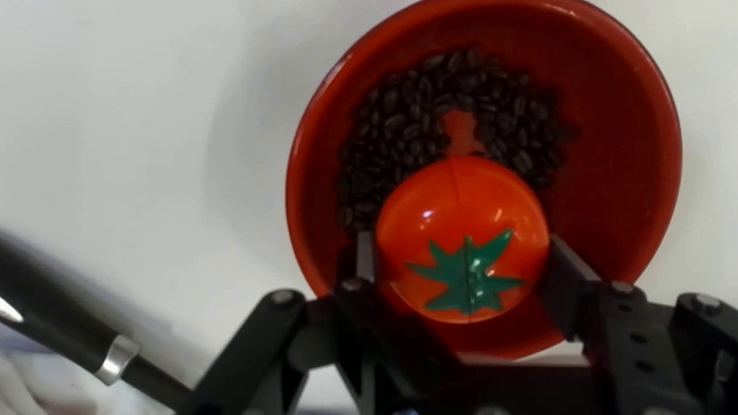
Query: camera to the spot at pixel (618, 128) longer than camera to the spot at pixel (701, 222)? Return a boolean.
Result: False
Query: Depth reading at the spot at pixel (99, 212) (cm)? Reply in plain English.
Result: 22.9 centimetres from the camera.
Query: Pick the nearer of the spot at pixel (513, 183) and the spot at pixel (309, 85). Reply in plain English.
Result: The spot at pixel (513, 183) is nearer the lens.
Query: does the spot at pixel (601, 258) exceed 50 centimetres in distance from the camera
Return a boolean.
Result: False
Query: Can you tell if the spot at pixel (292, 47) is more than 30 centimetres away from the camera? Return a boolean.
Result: False
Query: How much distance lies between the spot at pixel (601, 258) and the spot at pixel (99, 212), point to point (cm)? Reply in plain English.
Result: Roughly 24.9 centimetres.
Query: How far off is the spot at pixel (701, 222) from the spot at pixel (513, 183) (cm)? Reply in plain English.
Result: My estimate is 18.9 centimetres.
